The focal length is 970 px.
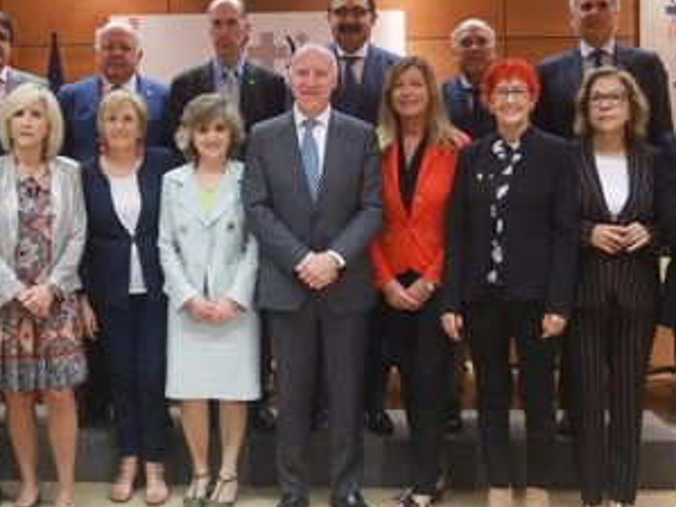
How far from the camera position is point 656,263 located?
3804 millimetres

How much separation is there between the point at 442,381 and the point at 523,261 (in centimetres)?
59

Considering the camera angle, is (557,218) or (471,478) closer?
(557,218)

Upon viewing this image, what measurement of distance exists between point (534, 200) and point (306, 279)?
2.89ft

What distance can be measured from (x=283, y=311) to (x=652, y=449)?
1.79 metres

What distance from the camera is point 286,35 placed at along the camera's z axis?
24.5 feet

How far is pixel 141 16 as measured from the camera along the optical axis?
7445 mm

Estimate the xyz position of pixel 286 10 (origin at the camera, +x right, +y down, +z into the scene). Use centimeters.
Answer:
(-41, -191, 748)

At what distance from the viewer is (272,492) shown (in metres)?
4.26

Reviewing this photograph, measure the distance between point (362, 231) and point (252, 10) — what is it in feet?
14.1

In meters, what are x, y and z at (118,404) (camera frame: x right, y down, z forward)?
(-0.92, 0.62, 4.04)

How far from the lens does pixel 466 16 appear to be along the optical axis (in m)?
7.56

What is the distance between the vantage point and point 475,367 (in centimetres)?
385

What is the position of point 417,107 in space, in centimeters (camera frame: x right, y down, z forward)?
(30, -57, 377)

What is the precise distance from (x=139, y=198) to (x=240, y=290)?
22.0 inches

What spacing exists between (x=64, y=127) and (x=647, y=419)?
3004 millimetres

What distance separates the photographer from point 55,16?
7454 mm

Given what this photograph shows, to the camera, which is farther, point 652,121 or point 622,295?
point 652,121

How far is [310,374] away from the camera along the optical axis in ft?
12.7

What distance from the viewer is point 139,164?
12.7ft
